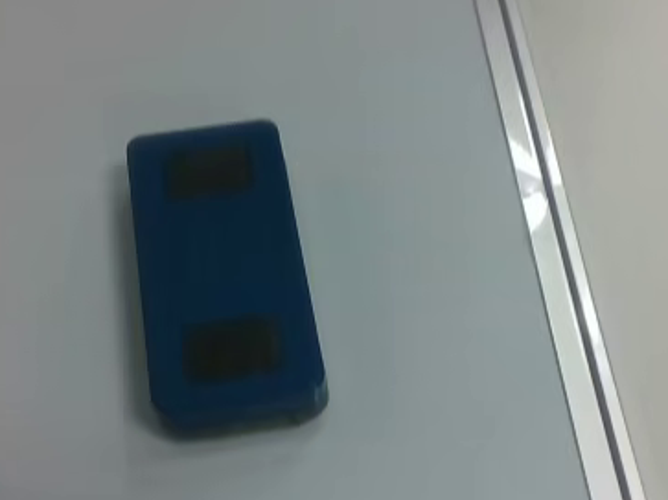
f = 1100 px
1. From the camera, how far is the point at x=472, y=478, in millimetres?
353 millimeters
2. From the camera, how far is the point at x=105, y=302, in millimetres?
396 millimeters
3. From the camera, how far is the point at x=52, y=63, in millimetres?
455 millimeters
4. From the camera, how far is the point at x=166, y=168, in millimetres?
391 millimeters
